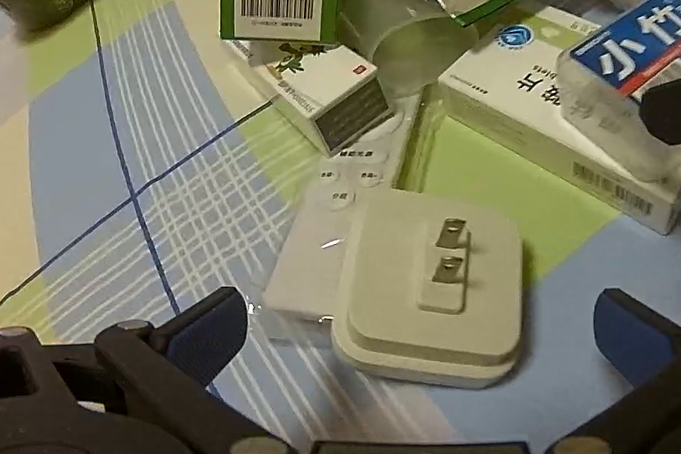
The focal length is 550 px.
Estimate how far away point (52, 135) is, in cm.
32.4
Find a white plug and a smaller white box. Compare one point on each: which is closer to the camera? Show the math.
White plug: at (431, 293), depth ≈ 16.8 cm
Smaller white box: at (328, 89), depth ≈ 23.6 cm
Comparison: 16.8 < 23.6
Answer: white plug
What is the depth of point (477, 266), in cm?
17.9
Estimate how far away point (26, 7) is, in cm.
38.3
